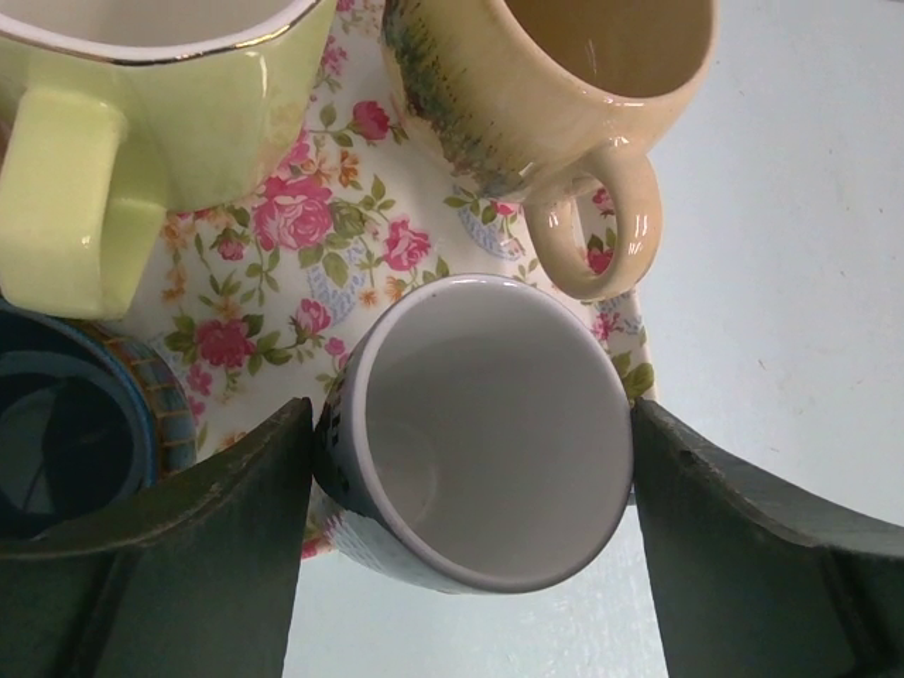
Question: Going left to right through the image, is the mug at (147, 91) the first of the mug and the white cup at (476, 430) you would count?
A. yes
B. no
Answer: A.

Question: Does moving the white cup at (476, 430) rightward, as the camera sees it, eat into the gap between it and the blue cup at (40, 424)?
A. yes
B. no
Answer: B.

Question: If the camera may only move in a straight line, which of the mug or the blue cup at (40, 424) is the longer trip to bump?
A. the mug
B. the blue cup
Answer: B.

